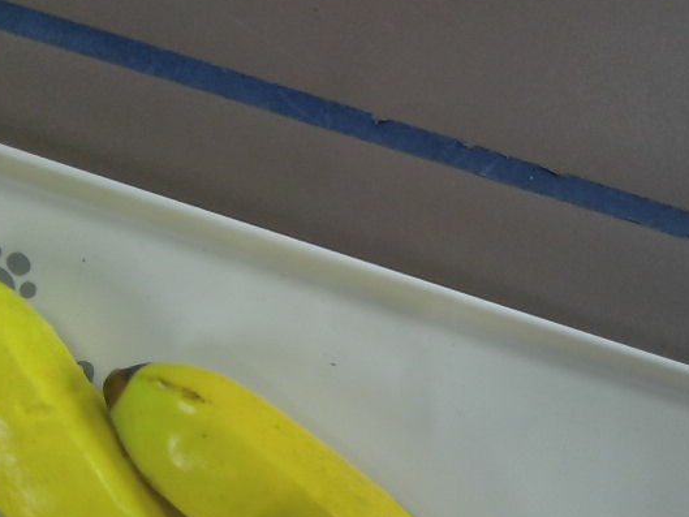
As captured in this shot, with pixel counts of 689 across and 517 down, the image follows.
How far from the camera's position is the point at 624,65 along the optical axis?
21.3 cm

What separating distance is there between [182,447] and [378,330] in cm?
7.0

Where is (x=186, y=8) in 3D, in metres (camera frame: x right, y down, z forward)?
(-0.053, -0.083, 0.203)

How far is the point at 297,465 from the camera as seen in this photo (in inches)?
6.38

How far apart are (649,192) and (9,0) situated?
0.225m

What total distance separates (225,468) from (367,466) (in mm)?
53

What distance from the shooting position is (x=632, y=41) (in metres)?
0.214

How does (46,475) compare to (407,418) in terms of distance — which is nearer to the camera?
(46,475)

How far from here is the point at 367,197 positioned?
202mm

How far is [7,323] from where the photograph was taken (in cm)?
16.5

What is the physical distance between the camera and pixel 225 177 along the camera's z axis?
199mm

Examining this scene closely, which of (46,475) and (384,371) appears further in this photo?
(384,371)

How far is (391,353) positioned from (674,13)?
0.161 metres

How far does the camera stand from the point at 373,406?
0.194m

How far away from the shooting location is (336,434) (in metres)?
0.192

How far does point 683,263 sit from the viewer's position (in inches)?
8.20

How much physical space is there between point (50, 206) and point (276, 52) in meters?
0.088

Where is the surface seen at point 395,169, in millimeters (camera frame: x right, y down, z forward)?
(17, -30, 204)

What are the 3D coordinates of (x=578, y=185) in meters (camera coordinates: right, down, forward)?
(0.081, -0.025, 0.208)

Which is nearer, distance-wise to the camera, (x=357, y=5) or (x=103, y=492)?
(x=103, y=492)

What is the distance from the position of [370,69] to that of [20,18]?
0.115 metres
